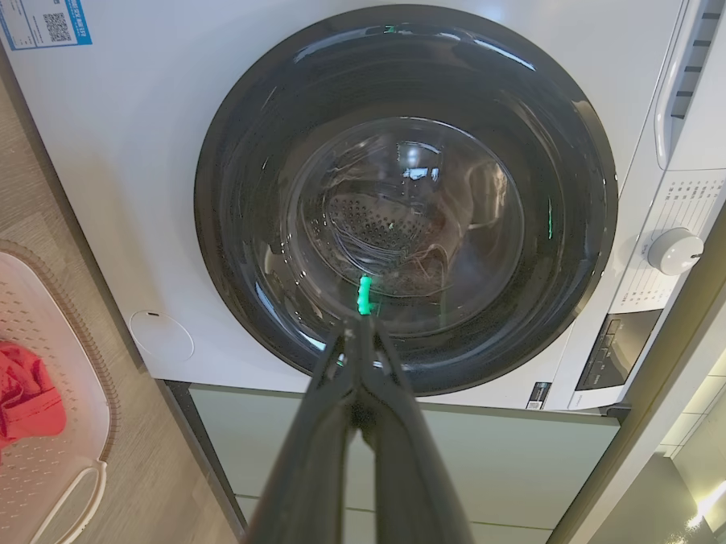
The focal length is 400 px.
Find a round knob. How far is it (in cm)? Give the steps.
Location: (674, 250)
Opposite edges: (661, 271), (689, 230)
Apparent size = sqrt((689 - 661)^2 + (271 - 230)^2) = 50 px
Real size ≈ 5.1 cm
Depth = focal length * real size / apparent size = 400 * 5.1 / 50 = 40.8 cm
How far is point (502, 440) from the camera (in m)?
0.689
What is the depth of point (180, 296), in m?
0.586
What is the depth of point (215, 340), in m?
0.628
